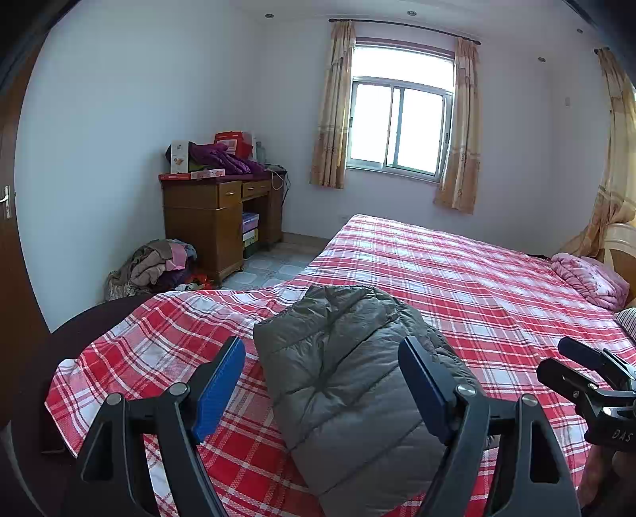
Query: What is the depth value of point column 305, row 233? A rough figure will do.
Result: 2.6 m
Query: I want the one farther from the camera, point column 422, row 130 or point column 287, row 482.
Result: point column 422, row 130
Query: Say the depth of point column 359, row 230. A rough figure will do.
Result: 1.2 m
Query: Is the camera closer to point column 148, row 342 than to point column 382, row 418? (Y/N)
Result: N
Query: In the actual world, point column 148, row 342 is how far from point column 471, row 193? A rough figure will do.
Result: 2.5 m
